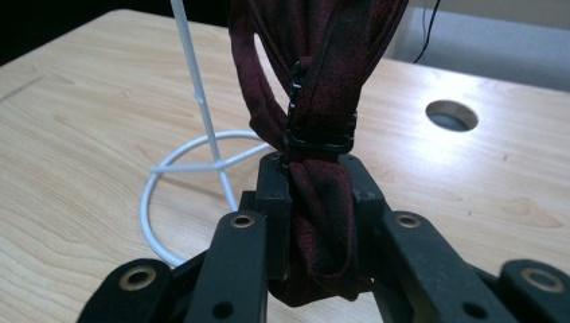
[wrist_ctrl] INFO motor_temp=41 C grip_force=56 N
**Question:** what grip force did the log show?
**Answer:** The log shows a grip force of 56 N.

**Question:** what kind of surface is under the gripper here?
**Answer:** It's a light wood-grain tabletop.

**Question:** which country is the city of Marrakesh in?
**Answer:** Marrakesh is in Morocco.

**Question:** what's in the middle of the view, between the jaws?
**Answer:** a bunched dark red fabric strap

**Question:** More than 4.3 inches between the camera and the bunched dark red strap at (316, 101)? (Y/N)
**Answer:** N

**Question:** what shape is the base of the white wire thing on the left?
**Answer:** a round ring

